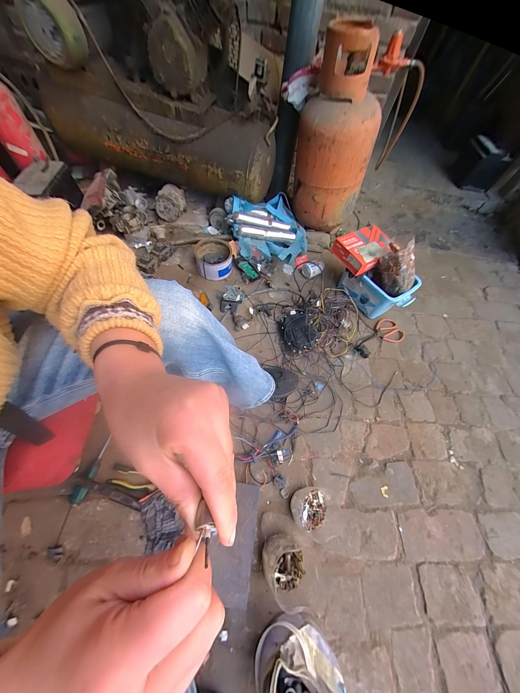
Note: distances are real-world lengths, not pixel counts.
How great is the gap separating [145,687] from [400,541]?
73.8cm

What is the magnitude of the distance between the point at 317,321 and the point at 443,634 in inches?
33.08

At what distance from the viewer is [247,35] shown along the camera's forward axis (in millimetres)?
799

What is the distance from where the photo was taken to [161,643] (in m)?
0.11

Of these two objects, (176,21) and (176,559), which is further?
(176,21)

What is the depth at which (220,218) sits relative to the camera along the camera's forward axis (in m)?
1.07

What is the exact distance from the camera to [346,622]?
0.51 metres

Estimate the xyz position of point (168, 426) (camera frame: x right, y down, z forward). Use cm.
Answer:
(-5.2, 4.5, 13.0)

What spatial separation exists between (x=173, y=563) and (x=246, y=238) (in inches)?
41.25

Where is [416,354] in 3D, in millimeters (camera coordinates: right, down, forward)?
(610, 31, 889)

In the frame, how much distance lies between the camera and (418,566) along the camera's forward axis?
574 millimetres

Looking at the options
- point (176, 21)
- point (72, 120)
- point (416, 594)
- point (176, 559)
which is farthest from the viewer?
point (72, 120)

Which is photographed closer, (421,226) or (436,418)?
(436,418)

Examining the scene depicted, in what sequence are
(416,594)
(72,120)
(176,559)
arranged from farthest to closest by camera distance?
1. (72,120)
2. (416,594)
3. (176,559)

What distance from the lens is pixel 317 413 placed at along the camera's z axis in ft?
2.43

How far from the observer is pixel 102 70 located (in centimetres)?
74.8

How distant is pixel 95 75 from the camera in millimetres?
761

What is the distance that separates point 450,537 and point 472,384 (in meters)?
0.52

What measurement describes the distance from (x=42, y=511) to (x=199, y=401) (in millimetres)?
756

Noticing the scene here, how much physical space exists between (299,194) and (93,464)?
125.5 centimetres

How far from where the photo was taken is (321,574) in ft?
1.82

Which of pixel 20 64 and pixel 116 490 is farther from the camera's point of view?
pixel 20 64

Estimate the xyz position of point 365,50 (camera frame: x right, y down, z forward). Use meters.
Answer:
(0.362, -1.017, 0.786)
